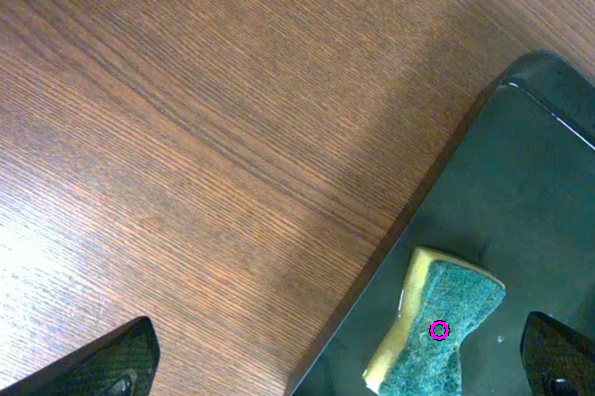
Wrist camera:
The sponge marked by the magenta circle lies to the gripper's right.
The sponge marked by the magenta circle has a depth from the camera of 217 mm.
